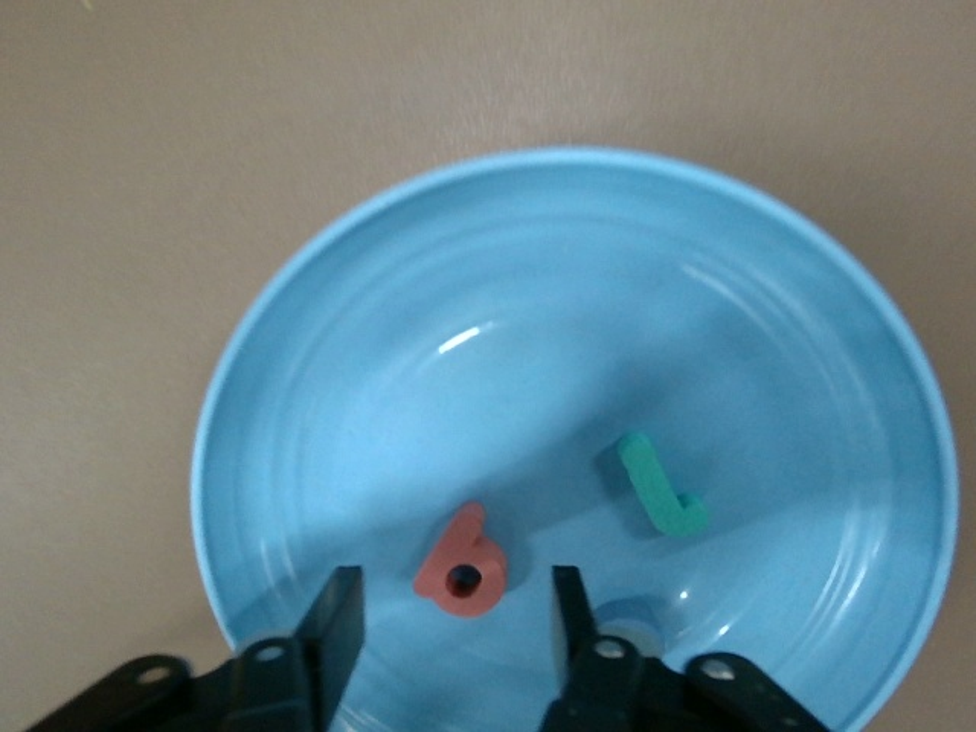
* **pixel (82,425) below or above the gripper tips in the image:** Above.
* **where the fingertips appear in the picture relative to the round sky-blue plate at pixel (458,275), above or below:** Below.
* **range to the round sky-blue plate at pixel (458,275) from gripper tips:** 8.8 centimeters.
